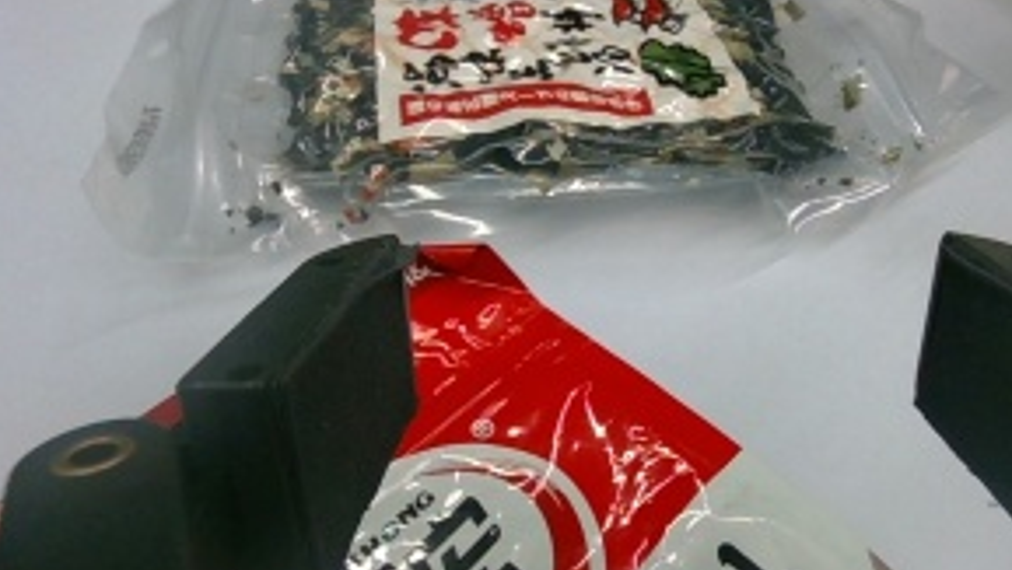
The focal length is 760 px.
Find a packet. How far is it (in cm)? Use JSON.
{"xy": [390, 78], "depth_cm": 23.5}
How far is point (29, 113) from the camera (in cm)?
23.0
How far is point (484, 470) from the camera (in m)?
0.168
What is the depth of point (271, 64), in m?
0.238
